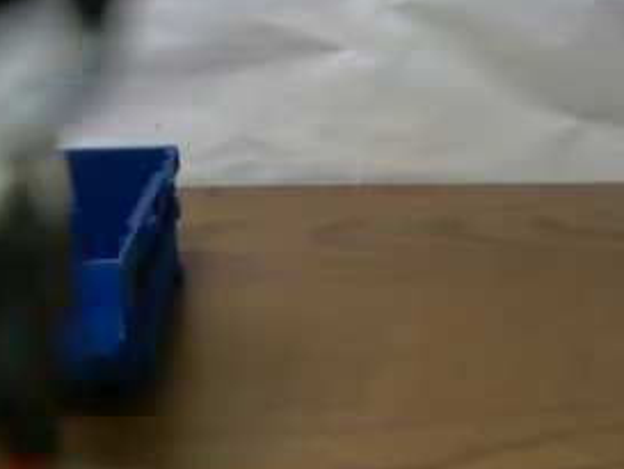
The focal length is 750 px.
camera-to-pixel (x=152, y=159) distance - 47 centimeters.
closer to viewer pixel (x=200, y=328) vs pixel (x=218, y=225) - Pixel (x=200, y=328).
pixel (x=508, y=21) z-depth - 55 centimeters.
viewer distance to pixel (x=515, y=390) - 39 centimeters.
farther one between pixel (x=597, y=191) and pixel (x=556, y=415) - Pixel (x=597, y=191).
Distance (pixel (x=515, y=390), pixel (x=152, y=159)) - 25 centimeters.
